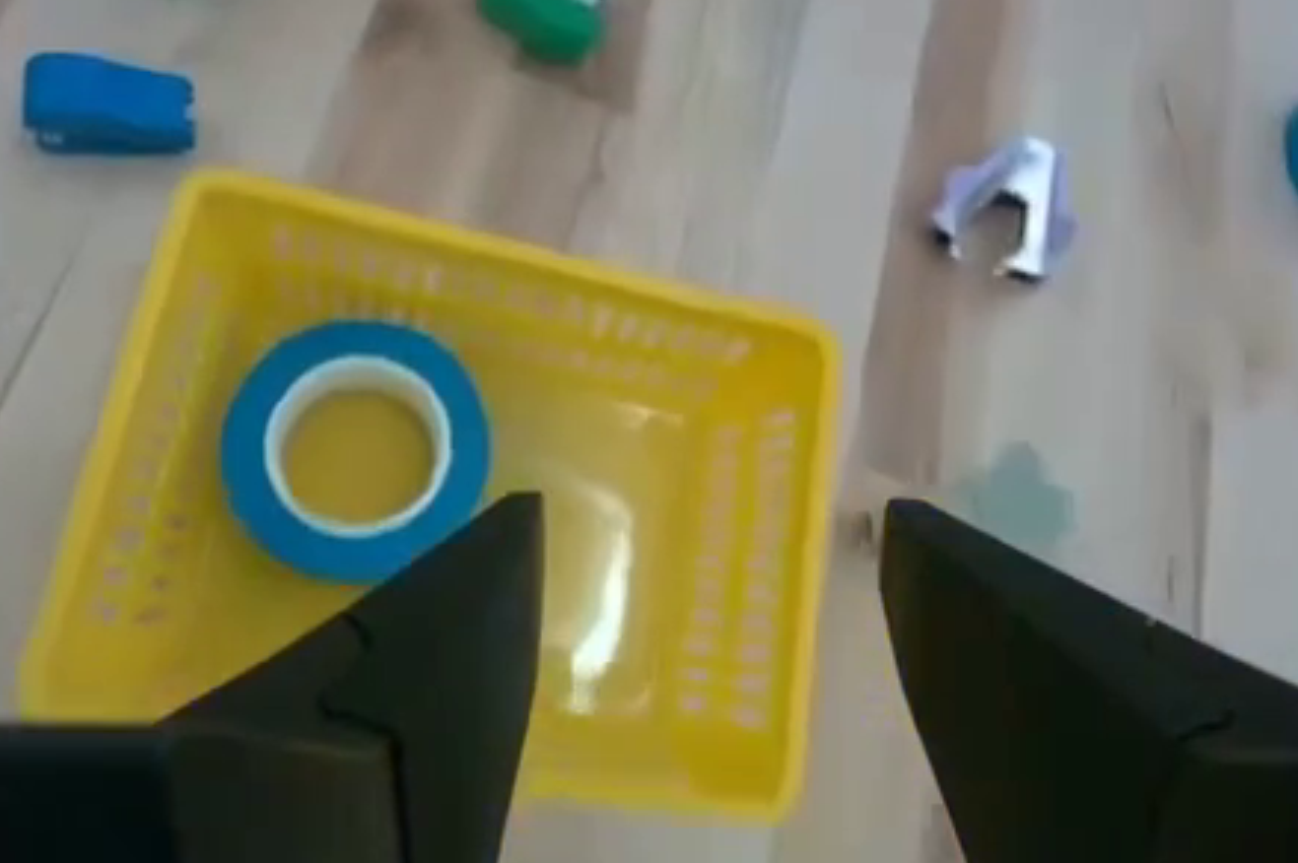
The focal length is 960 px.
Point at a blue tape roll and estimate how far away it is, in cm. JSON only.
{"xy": [344, 356], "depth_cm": 22.9}
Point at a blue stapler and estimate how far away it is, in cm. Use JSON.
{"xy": [107, 110], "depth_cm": 23.7}
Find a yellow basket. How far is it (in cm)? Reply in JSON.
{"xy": [654, 382], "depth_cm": 25.9}
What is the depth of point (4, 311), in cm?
23.5
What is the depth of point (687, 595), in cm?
25.5
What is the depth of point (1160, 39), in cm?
37.0
